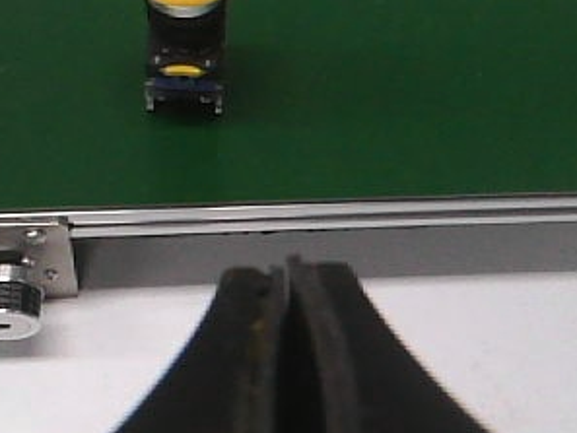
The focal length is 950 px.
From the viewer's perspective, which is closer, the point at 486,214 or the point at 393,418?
the point at 393,418

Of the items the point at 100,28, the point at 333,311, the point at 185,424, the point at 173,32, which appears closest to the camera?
the point at 185,424

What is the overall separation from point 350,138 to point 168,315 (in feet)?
0.356

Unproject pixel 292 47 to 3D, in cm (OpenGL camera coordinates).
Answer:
(0.2, 6.9, -38.3)

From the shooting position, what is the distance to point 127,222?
0.350 metres

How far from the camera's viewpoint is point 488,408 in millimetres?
396

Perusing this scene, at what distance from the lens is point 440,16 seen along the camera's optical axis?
1.299ft

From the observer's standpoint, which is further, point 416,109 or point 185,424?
point 416,109

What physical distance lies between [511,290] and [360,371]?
1.117 ft

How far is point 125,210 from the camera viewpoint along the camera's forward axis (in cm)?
34.5

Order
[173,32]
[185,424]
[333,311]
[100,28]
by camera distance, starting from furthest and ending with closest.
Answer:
[100,28] → [173,32] → [333,311] → [185,424]

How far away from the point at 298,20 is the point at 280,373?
307 millimetres

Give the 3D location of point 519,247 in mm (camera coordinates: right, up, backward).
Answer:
(103, -13, -430)

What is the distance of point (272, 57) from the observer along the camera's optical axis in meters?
0.380

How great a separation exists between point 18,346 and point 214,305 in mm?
301

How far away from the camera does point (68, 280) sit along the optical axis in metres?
0.385

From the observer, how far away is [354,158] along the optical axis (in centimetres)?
36.1

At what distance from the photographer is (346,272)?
116 millimetres

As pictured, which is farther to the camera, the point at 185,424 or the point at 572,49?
the point at 572,49

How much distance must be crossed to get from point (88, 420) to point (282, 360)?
0.294 m

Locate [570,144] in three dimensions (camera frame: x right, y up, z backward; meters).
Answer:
(0.109, 0.028, -0.371)

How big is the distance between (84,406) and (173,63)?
14.1cm

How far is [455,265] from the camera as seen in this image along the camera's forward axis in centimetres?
42.4
